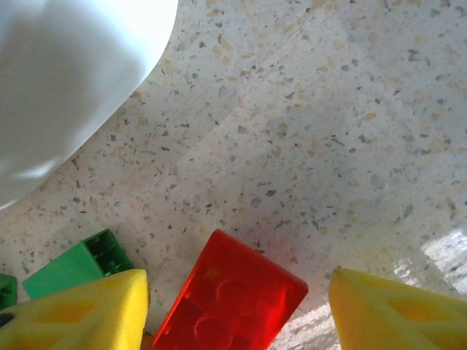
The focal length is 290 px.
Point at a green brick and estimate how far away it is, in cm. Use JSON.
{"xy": [79, 266], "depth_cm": 10.6}
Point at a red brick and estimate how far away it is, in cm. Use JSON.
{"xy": [230, 307], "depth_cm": 8.5}
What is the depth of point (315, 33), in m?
0.091
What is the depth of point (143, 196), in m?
0.113
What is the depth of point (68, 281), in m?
0.109
